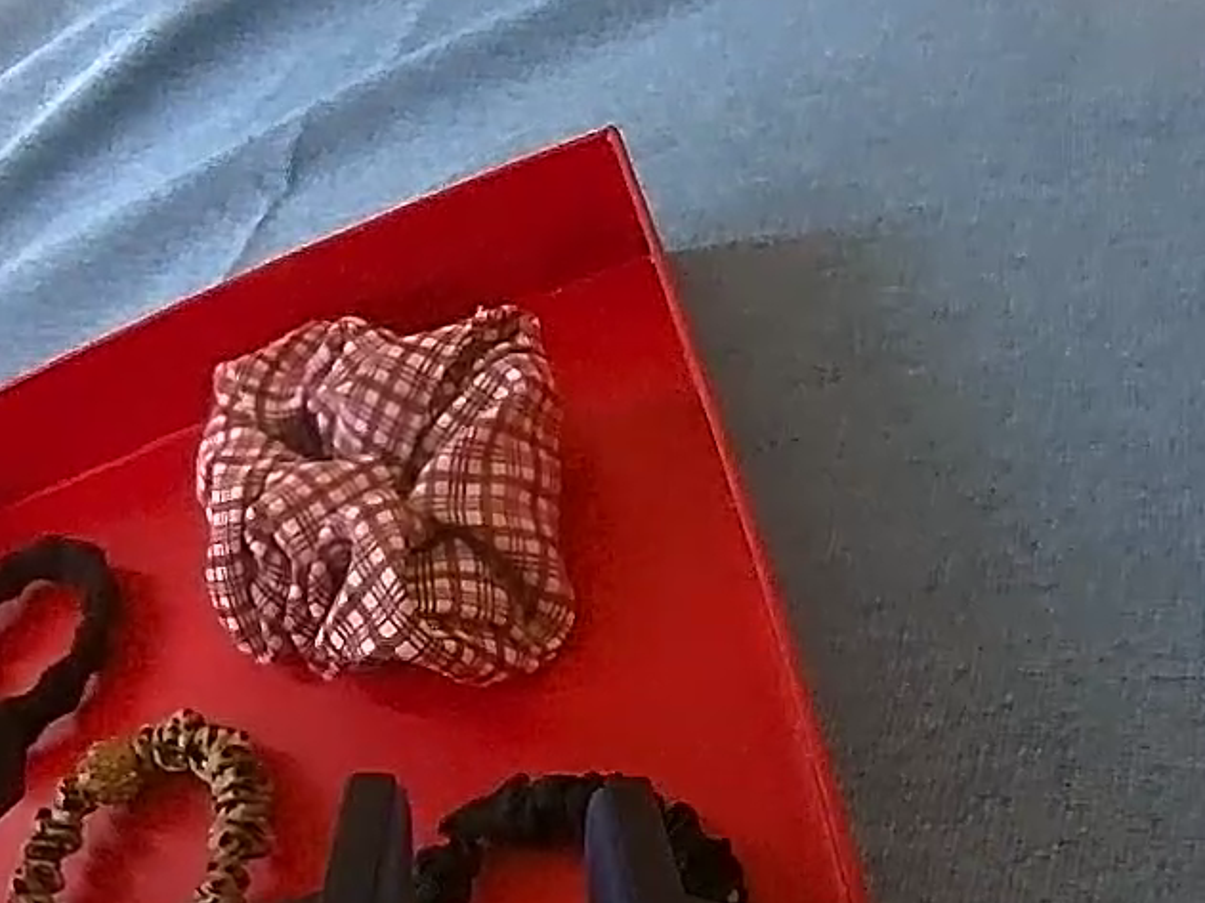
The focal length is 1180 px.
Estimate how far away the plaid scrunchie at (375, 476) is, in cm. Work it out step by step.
True span ≈ 6.7 cm
Opposite edges: (207, 517), (559, 489)
Apparent span = √((559 − 207)² + (517 − 489)²) = 353 px
Distance from the camera = focal length × true span / apparent span = 1180 × 6.7 / 353 = 22.4 cm
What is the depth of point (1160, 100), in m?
0.225
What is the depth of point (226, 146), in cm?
37.9
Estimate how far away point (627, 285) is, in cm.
25.2
